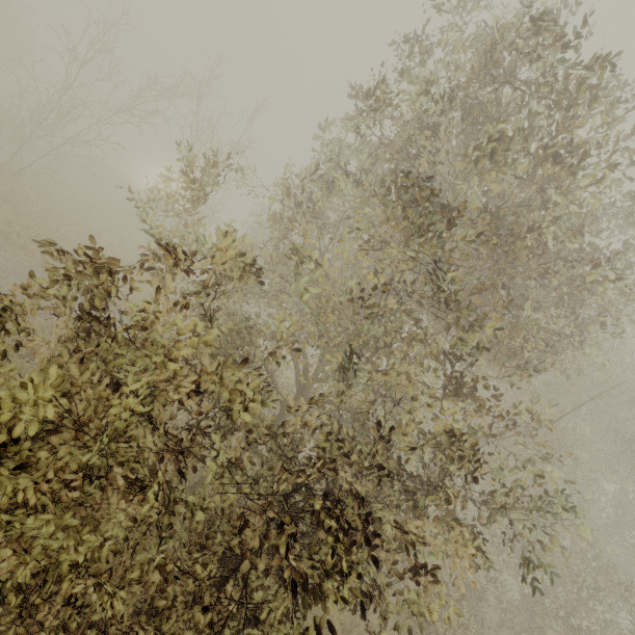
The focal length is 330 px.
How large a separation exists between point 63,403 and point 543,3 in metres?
7.94

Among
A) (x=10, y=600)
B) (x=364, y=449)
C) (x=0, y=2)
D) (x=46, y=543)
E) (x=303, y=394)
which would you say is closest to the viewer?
(x=46, y=543)

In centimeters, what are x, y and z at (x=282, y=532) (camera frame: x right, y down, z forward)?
(-30, 180, 278)

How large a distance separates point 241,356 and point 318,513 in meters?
3.87

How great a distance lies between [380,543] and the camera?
9.56ft

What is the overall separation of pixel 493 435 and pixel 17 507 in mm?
5213

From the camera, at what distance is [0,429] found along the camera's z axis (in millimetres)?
2631

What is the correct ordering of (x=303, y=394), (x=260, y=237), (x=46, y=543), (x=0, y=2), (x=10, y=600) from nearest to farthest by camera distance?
1. (x=46, y=543)
2. (x=10, y=600)
3. (x=303, y=394)
4. (x=260, y=237)
5. (x=0, y=2)

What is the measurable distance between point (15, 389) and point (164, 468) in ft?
6.88

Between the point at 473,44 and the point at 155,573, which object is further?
the point at 473,44

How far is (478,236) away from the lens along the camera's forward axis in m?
3.44

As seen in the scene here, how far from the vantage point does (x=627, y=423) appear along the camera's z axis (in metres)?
12.8

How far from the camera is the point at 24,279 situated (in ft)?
36.5

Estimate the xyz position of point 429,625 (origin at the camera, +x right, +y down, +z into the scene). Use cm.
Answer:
(366, 1006, 1094)

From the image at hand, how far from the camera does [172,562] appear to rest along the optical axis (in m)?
4.05

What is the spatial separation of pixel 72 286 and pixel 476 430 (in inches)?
195

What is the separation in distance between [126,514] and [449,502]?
3.39 meters

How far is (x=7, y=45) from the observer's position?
1039 inches

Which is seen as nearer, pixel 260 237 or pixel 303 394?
pixel 303 394

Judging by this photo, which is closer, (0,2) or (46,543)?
(46,543)

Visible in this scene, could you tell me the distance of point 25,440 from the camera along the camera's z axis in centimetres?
275

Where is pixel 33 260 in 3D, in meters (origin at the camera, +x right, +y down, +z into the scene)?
(-10.62, -2.15, 12.25)

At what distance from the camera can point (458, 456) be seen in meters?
3.90
